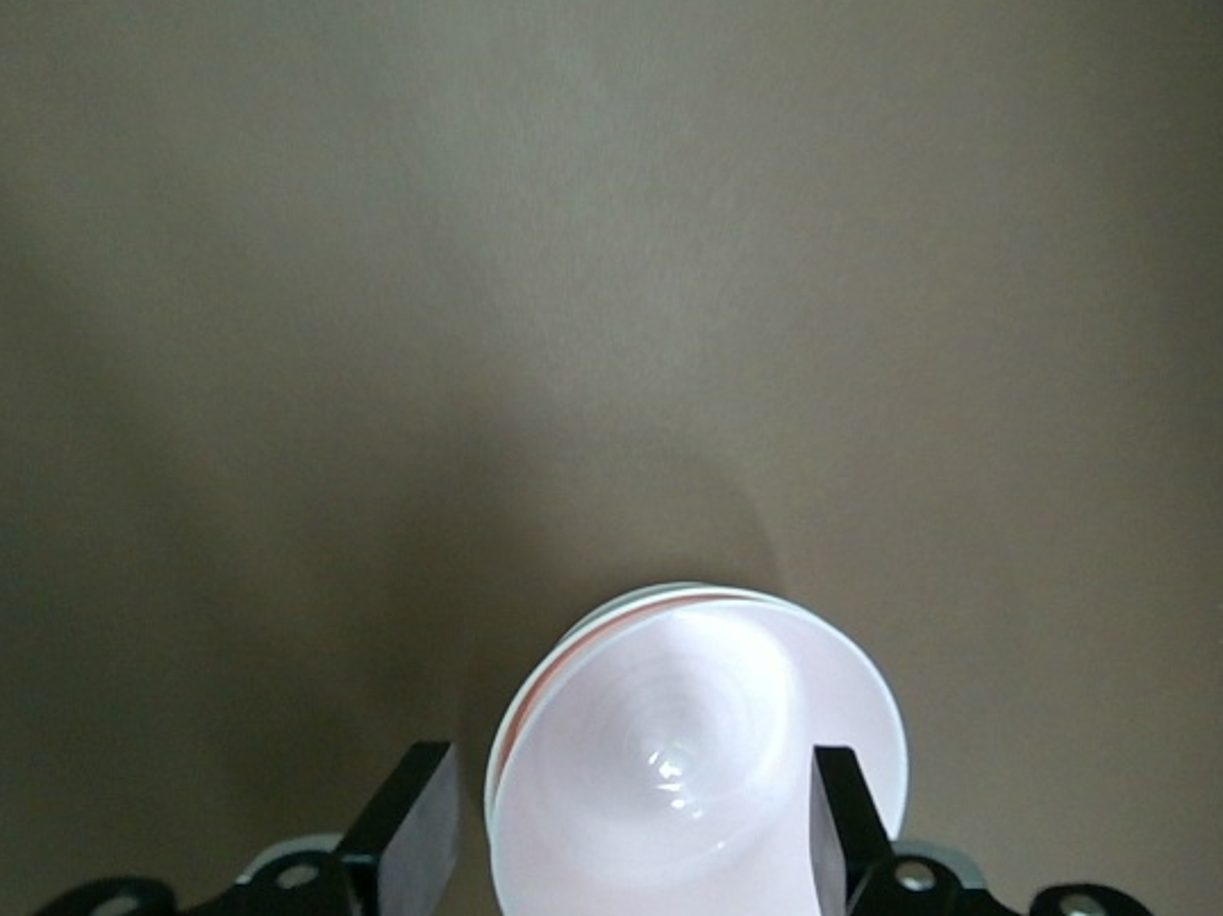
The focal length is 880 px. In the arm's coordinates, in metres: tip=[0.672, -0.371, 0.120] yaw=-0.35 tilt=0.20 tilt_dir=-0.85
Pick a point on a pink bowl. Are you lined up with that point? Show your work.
Pink bowl: pixel (696, 794)
Going straight down, the gripper lands at: (598, 618)
Offset right in the picture ≈ 0.028 m
Offset up in the picture ≈ -0.066 m
Picture right, in the arm's axes = (cos(yaw), sin(yaw)) = (cos(-0.35), sin(-0.35)) = (0.939, -0.343)
Picture up, in the arm's axes = (-sin(yaw), cos(yaw)) = (0.343, 0.939)
Move = offset right × picture right + offset up × picture up = 0.028 × (0.939, -0.343) + (-0.066) × (0.343, 0.939) = (0.004, -0.072) m
Goal = tip + move = (0.672, -0.371) + (0.004, -0.072) = (0.676, -0.443) m
Distance to move = √(0.004² + (-0.072)²) = 0.072 m
Lined up (within 0.02 m)? 0.072 ≥ 0.02, so no
